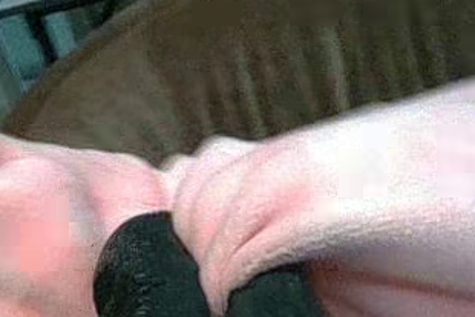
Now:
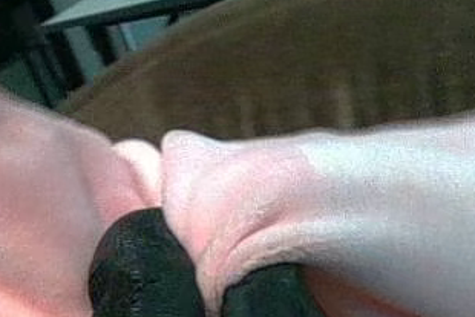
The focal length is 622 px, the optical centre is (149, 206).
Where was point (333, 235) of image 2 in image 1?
moved
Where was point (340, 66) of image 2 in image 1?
[323, 16]
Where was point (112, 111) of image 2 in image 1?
[106, 72]
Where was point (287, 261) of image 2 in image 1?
on the gripper
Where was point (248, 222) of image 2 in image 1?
moved
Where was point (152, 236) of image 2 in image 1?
on the gripper
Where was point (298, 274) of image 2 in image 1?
on the gripper
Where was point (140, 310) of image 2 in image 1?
on the gripper
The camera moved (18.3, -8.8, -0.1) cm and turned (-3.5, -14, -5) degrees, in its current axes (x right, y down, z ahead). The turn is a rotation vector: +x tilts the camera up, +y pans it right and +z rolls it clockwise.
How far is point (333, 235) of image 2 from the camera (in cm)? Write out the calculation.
Match in image 1: it moved, so can't triangulate
Estimated depth ≈ 7.3 cm
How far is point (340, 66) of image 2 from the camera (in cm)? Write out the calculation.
Match in image 1: (323, 16)
Lens distortion: small
With the camera's turn undone = (323, 16) rotated by (3.5, 14, 5) degrees = (530, -25)
Disparity in x = 530 − 340 = 190 px
Pixels from centre = 530 − 149 = 381 px
Depth = (focal length × move right − pixels from centre × move ahead) ÷ disparity = (622 × 18.3 − 381 × (-0.1)) ÷ 190 = (11382.6 − (-38.1)) ÷ 190 = 11420.7 ÷ 190 = 60.1 cm
